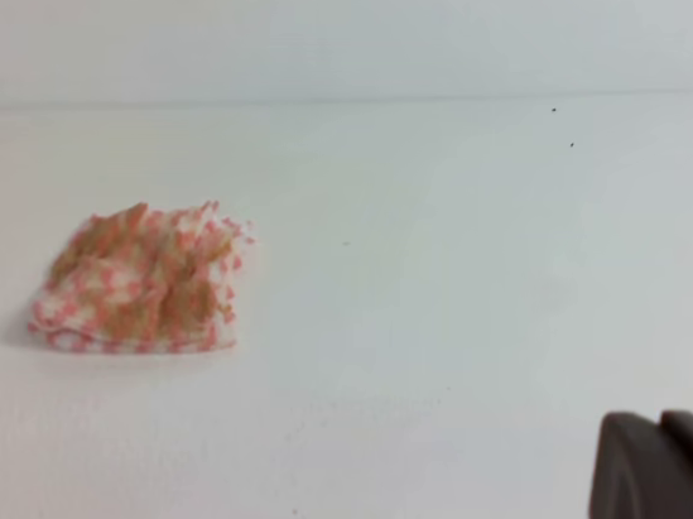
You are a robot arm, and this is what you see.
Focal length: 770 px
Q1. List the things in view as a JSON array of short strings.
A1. ["patterned cloth", "white surface", "dark gripper"]

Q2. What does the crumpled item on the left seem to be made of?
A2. Fabric

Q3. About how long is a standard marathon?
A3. A marathon is about 42.2 kilometres long.

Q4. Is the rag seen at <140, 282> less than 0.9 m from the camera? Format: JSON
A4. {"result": true}

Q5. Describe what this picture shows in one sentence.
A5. A crumpled, patterned cloth in red, white and brownish orange lies on the left of a plain white surface, with part of a dark gripper showing in the bottom right corner.

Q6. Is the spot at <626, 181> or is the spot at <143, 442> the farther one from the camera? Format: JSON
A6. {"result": "spot at <626, 181>"}

